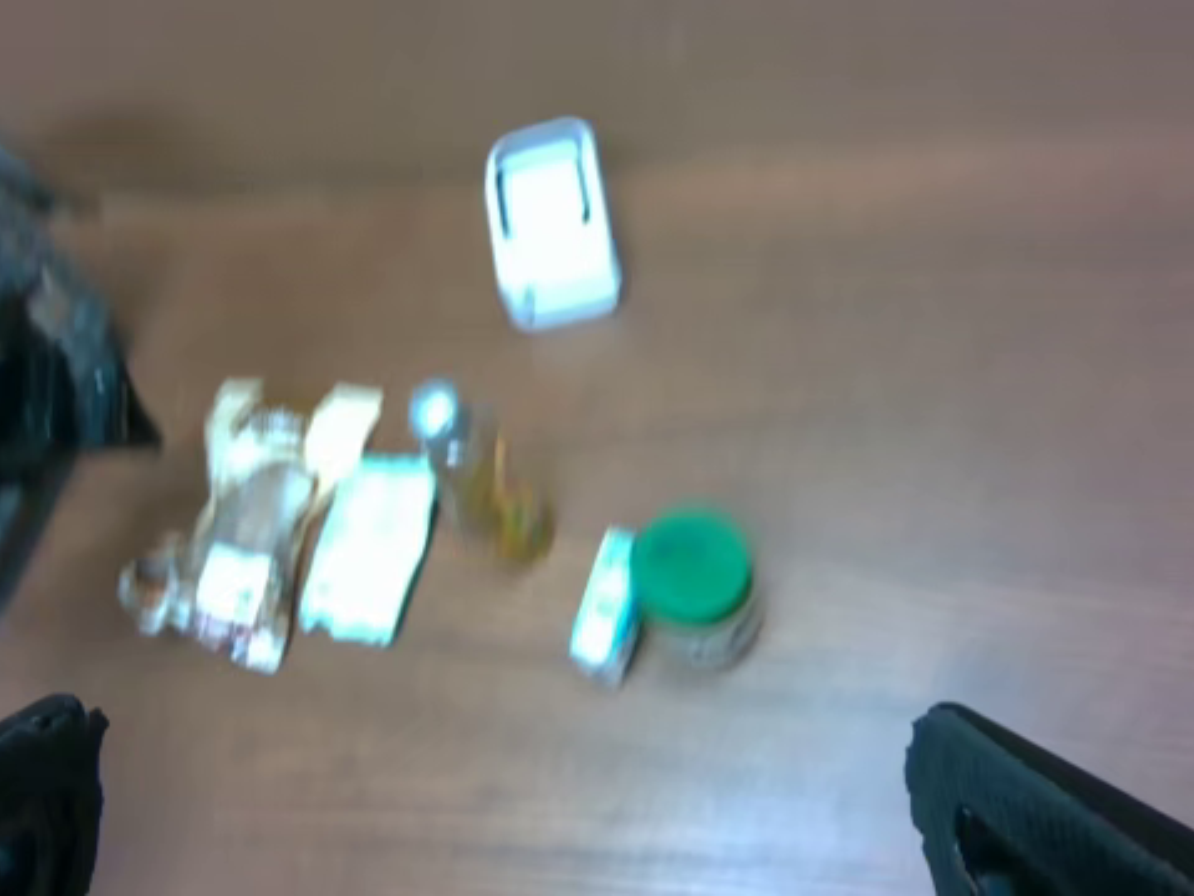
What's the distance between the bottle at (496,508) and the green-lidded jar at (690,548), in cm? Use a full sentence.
Between the bottle at (496,508) and the green-lidded jar at (690,548), the distance is 12.2 cm.
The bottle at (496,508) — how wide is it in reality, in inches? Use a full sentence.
Width-wise, the bottle at (496,508) comes in at 1.8 in.
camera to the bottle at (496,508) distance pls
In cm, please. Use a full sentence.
The camera is separated from the bottle at (496,508) by 49.4 cm.
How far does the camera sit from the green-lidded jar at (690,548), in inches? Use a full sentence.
Seen from the camera, the green-lidded jar at (690,548) lies at a depth of 17.3 in.
